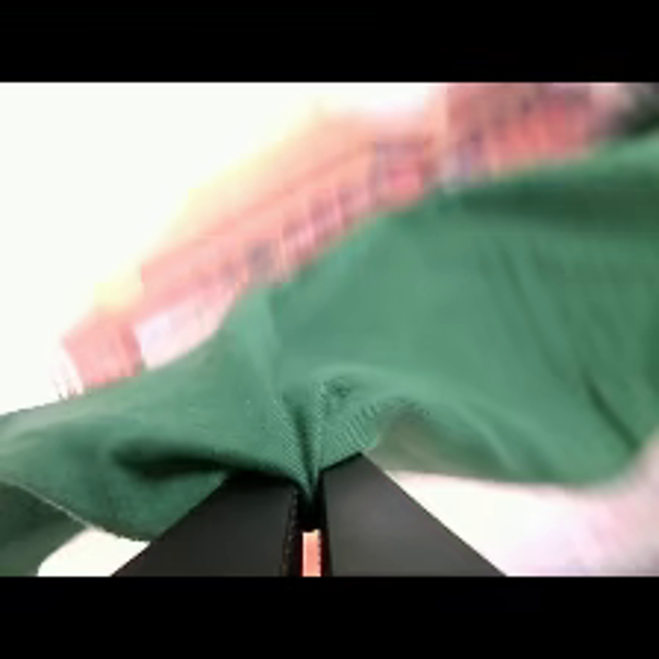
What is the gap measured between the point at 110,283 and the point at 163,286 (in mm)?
55

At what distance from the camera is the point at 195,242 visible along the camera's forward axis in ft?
2.618

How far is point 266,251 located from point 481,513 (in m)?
0.368

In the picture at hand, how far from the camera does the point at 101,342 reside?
2.314 feet

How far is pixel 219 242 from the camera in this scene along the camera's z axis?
2.640 ft

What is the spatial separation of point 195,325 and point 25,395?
0.591 feet

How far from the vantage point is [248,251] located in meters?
0.806

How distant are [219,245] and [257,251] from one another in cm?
4.4

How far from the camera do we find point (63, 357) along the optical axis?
2.257 feet

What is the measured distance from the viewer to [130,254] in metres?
0.771

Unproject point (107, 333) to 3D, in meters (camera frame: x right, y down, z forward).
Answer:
(-0.201, -0.007, 0.712)

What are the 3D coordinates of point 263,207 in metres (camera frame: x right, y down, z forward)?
(-0.052, -0.159, 0.846)

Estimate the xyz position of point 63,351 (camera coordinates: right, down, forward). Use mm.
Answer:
(-239, 11, 692)

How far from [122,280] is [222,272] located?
0.355 ft

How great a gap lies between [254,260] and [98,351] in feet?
0.673

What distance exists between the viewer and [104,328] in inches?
28.12

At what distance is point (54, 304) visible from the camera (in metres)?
0.718

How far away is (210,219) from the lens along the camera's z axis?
821mm
